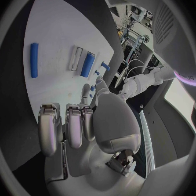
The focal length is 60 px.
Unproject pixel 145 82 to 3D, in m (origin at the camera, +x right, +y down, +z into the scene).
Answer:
(0.343, -0.087, 0.347)

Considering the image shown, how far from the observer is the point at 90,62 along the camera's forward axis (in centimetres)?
16.1

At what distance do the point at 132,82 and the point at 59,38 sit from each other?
0.395 meters

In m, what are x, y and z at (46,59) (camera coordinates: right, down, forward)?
(-0.103, -0.062, 0.081)

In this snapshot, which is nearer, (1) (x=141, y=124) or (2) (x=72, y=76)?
(2) (x=72, y=76)

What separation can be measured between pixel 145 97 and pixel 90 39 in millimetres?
3146

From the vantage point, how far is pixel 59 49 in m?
0.093

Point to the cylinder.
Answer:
(34,59)

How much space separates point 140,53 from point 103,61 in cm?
143.2

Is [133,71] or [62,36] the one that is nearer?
[62,36]

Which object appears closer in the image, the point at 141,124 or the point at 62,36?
the point at 62,36

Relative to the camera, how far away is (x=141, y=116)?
2360 millimetres

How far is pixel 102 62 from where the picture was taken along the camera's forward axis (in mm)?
266

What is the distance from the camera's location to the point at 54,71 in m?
0.113

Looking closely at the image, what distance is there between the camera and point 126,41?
3.856 feet

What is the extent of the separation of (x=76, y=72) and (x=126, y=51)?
2.190 meters

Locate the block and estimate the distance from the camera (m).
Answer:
(87,65), 0.163 m

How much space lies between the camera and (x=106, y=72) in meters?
0.416

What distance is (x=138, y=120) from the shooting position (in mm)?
2231
